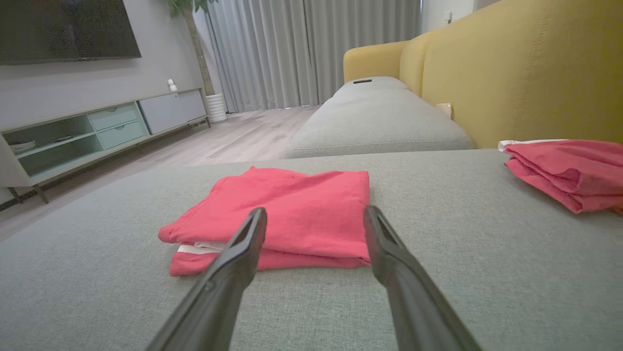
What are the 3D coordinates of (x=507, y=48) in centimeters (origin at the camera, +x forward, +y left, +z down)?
(52.5, -44.8, -33.5)

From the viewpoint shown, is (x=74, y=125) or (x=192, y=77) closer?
(x=74, y=125)

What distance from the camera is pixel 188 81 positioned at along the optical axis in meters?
3.226

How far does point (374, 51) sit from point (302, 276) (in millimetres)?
2899

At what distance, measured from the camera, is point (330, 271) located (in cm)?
22.0

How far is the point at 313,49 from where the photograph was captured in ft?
11.384

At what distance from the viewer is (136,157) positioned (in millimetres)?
2254

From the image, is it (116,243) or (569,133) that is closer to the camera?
(116,243)

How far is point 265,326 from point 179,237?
0.438ft

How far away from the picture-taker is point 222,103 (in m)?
3.399

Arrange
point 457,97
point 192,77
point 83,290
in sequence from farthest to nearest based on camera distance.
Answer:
point 192,77, point 457,97, point 83,290

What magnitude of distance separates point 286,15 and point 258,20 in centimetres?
43.2

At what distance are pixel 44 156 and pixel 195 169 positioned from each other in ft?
6.234

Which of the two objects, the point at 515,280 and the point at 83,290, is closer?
the point at 515,280

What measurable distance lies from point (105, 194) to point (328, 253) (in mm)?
506

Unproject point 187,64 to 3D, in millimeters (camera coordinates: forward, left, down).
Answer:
(3208, 1684, -1773)

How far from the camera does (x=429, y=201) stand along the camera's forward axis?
0.289 m

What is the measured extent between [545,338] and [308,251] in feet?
0.593

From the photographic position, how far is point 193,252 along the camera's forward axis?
0.244 metres

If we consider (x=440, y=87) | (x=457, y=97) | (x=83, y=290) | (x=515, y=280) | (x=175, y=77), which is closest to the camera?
(x=515, y=280)

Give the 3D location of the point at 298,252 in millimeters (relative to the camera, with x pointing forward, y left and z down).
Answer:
(224, 13, 54)

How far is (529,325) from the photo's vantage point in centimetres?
16.0

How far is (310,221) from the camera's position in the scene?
0.240 m
